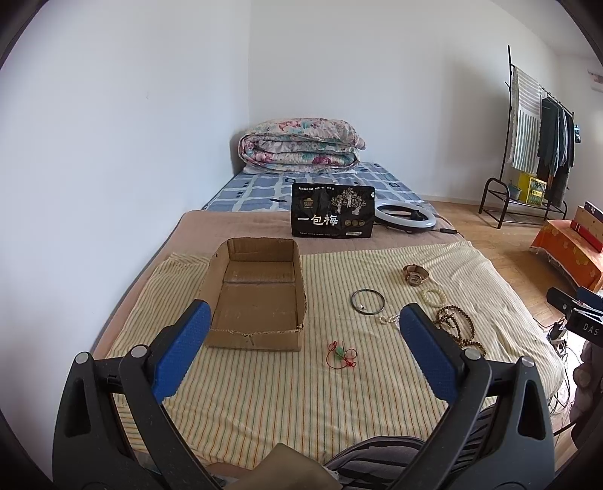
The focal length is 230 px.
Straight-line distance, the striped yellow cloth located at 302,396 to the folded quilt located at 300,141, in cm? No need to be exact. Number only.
127
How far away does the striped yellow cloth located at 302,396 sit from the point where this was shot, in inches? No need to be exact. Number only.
11
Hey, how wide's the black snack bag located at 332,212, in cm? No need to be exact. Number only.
15
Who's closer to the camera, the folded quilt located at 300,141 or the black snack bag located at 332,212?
black snack bag
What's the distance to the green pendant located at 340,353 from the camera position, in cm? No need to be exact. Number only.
34
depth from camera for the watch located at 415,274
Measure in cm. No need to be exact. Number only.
47
